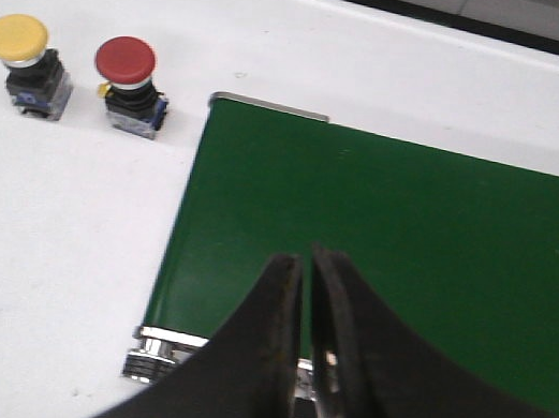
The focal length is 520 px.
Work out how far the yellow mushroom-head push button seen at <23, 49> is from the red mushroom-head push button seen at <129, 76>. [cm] 7cm
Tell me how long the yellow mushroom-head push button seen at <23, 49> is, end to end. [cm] 8cm
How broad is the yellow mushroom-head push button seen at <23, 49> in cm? 4cm
